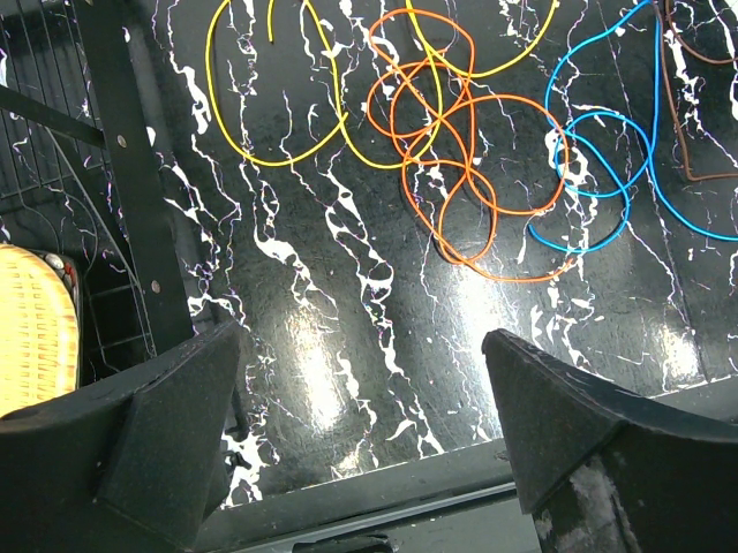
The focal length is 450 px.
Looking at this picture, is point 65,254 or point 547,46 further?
point 65,254

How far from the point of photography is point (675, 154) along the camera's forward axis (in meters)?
0.313

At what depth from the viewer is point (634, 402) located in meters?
0.086

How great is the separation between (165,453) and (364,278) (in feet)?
0.787

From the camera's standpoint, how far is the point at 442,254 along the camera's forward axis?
1.058 ft

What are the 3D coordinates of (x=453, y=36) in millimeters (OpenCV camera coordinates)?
(60, -177, 323)

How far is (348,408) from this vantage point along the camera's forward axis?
0.326 meters

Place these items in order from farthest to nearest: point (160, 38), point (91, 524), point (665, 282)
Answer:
1. point (160, 38)
2. point (665, 282)
3. point (91, 524)

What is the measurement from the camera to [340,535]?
1.085 ft

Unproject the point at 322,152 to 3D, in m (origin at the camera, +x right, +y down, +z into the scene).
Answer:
(-0.035, -0.094, 0.328)

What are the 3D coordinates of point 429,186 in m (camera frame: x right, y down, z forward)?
(0.042, -0.068, 0.323)

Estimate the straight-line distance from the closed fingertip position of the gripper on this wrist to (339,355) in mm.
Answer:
182

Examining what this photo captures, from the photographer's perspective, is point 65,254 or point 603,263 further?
point 65,254

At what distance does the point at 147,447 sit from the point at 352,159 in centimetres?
27.2

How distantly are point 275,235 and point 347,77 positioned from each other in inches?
5.01

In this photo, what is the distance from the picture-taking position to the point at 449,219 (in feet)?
1.058

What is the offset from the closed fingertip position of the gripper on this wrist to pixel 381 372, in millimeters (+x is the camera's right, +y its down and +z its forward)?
(9, 47, 176)

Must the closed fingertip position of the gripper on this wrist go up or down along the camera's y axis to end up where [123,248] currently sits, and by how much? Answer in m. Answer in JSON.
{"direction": "up", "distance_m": 0.039}

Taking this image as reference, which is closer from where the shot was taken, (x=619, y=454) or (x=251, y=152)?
(x=619, y=454)

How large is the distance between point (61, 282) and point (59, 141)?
0.093 m

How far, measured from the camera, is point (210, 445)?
4.73 inches

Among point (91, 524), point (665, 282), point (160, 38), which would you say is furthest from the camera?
point (160, 38)

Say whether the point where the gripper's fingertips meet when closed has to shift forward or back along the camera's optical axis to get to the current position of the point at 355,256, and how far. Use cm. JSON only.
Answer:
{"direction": "forward", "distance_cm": 17.7}

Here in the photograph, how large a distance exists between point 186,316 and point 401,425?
0.169 meters

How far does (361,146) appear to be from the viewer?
32.6 centimetres

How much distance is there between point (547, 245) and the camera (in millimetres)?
318

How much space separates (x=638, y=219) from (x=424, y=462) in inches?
9.09
